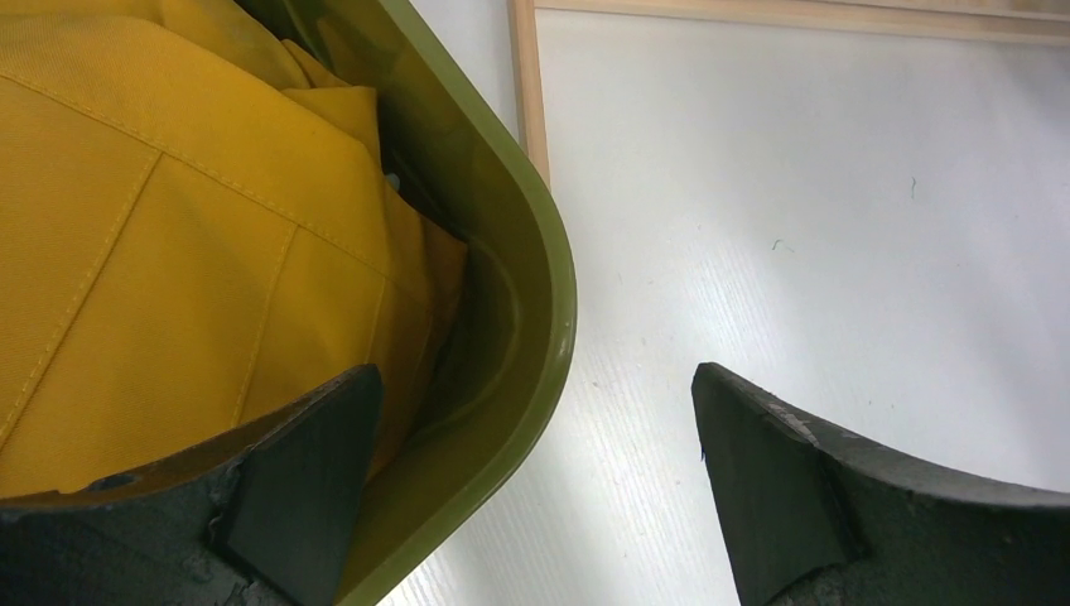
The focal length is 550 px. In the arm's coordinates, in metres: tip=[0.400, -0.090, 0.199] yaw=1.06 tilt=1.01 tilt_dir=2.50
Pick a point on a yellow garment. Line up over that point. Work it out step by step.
Yellow garment: pixel (225, 268)
Spot straight below the gripper: (511, 371)
Gap right in the picture ≈ -0.090 m
Gap up in the picture ≈ 0.032 m
Picture right, in the arm's axes = (cos(yaw), sin(yaw)) = (cos(1.06), sin(1.06)) = (0.489, 0.872)
Picture up, in the arm's axes = (-sin(yaw), cos(yaw)) = (-0.872, 0.489)
Move = gap right * picture right + gap up * picture up = -0.090 * (0.489, 0.872) + 0.032 * (-0.872, 0.489) = (-0.072, -0.063) m
New position = tip + move = (0.400, -0.090) + (-0.072, -0.063) = (0.328, -0.153) m
Distance to move = sqrt((-0.072)^2 + (-0.063)^2) = 0.096 m
Lined up before moving (within 0.02 m)? 0.096 >= 0.02, so no
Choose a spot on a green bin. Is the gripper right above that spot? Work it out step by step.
Green bin: pixel (454, 157)
Spot straight below the gripper: (511, 371)
Gap right in the picture ≈ -0.021 m
Gap up in the picture ≈ 0.080 m
Picture right, in the arm's axes = (cos(yaw), sin(yaw)) = (cos(1.06), sin(1.06)) = (0.489, 0.872)
Picture up, in the arm's axes = (-sin(yaw), cos(yaw)) = (-0.872, 0.489)
Move = gap right * picture right + gap up * picture up = -0.021 * (0.489, 0.872) + 0.080 * (-0.872, 0.489) = (-0.080, 0.021) m
New position = tip + move = (0.400, -0.090) + (-0.080, 0.021) = (0.320, -0.069) m
Distance to move = sqrt((-0.080)^2 + 0.021^2) = 0.083 m
Lined up (within 0.02 m)? 0.083 >= 0.02, so no
